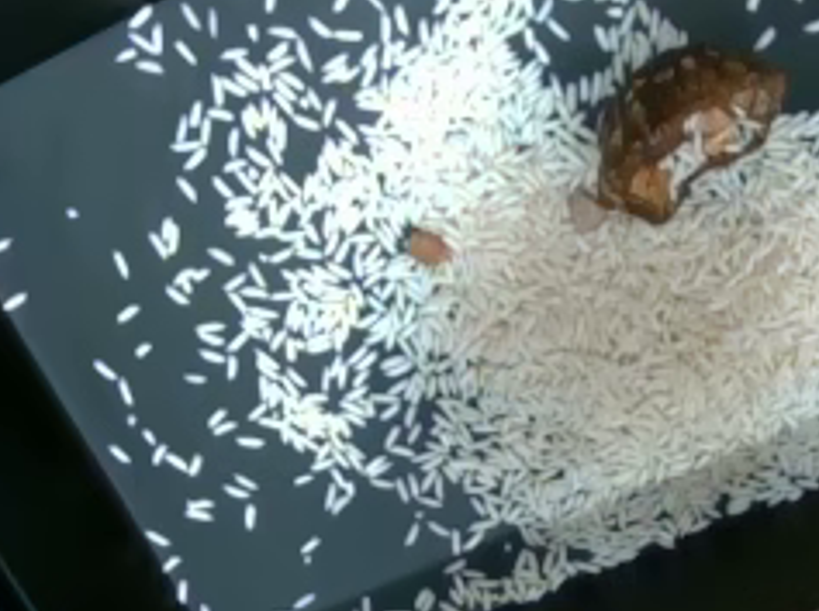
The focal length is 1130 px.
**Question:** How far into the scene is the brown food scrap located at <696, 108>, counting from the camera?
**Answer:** 23.0cm

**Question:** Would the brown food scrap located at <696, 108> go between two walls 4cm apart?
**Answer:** yes

